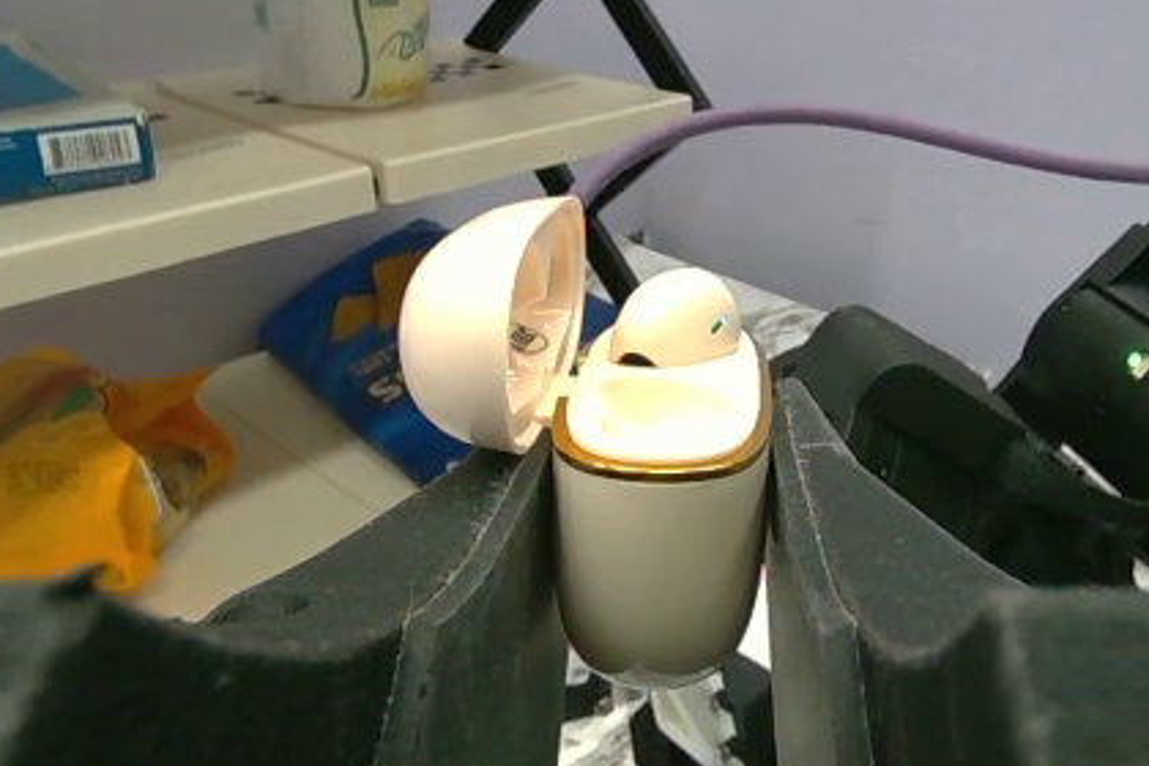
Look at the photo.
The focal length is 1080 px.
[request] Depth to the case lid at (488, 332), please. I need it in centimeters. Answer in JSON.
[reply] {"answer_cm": 10.5}
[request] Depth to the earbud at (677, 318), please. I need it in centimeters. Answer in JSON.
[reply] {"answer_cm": 12.8}
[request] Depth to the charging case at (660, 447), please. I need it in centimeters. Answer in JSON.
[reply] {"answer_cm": 10.4}
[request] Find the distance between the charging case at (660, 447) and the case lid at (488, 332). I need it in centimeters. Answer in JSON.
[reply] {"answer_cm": 2.0}
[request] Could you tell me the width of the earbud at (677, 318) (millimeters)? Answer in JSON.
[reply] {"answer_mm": 14}
